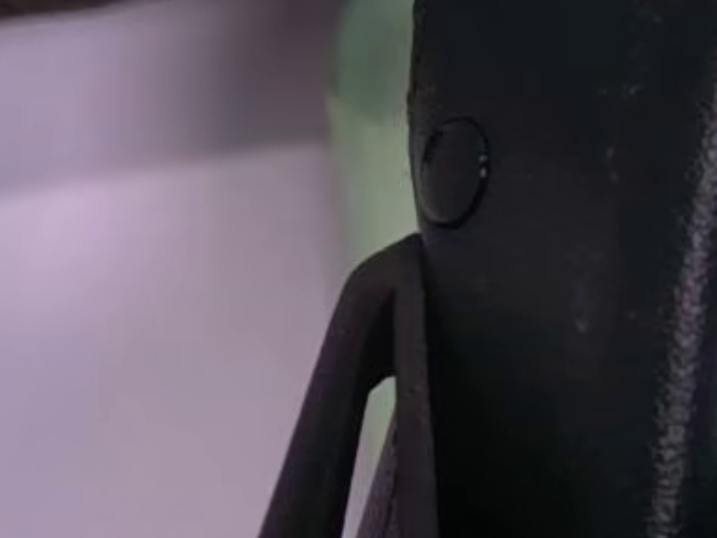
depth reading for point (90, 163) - 0.296 meters
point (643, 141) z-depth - 0.086 meters
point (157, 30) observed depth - 0.306 meters
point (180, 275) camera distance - 0.282 meters
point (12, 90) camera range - 0.306 meters
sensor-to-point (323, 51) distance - 0.298 meters
